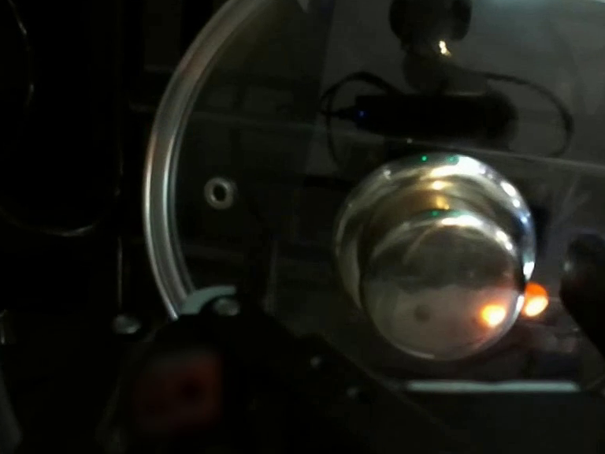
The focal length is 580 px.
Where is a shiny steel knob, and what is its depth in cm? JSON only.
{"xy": [434, 226], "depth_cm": 15.5}
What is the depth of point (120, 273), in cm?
25.5
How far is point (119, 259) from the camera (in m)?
0.252
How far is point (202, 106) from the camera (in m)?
0.194
